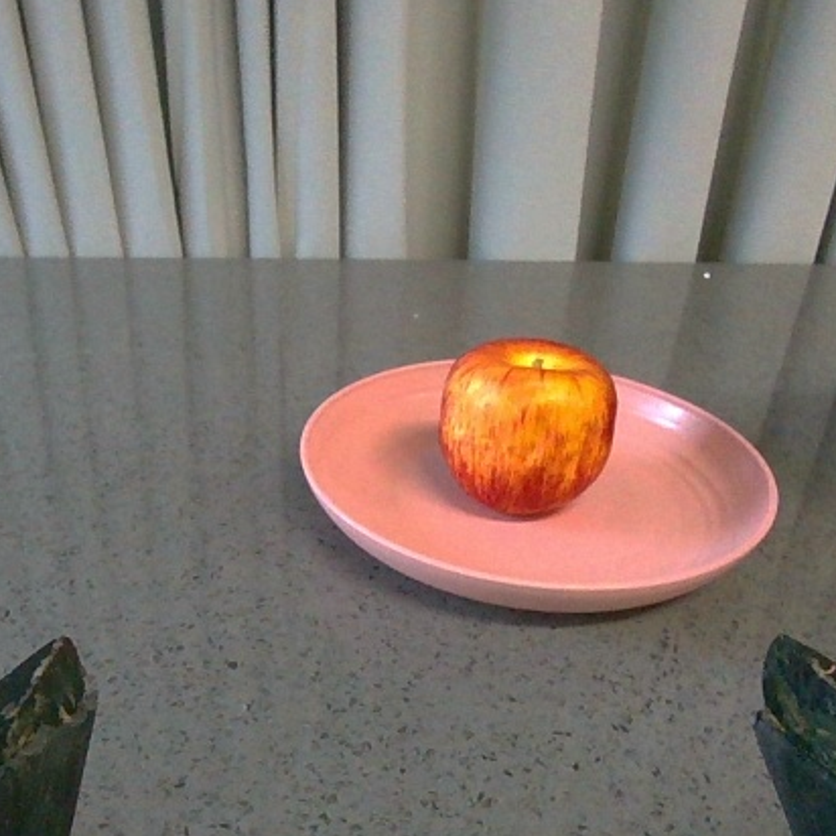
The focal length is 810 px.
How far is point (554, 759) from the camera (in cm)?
23.7
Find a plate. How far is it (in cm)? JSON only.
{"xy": [682, 502], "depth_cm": 34.6}
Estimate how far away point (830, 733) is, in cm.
8.5
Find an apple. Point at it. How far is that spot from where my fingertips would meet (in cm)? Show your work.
Where the fingertips would meet: pixel (407, 649), depth ≈ 10.2 cm
Apple: pixel (528, 404), depth ≈ 30.2 cm
Forward = object depth − fingertip depth = 30.2 − 10.2 = 20.0 cm
Right of the fingertips ≈ 6.3 cm
Down from the fingertips ≈ -4.9 cm
Straight-line distance = √(forward² + right² + down²) = √(20.0² + 6.3² + (-4.9)²) = 21.5 cm
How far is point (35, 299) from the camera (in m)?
0.61
